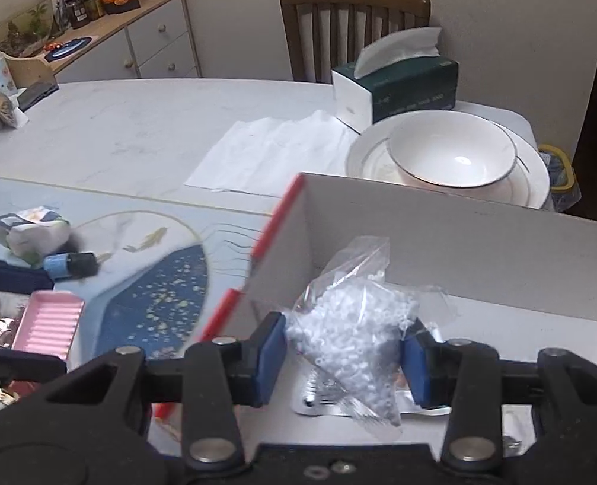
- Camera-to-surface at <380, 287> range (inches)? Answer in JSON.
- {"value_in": 5.6}
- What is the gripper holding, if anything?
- A clear plastic bag of small white pieces
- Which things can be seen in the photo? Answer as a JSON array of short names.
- ["gripper", "clear bag of white pieces", "open box", "table", "tissue box", "white bowl", "plate", "white napkin", "wooden chair", "pink ridged object", "drawers", "wooden counter"]
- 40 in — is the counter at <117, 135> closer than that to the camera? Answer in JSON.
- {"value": true}
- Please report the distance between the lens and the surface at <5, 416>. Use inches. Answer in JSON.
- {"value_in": 2.3}
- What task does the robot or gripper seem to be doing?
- Moving a bag into or out of a box
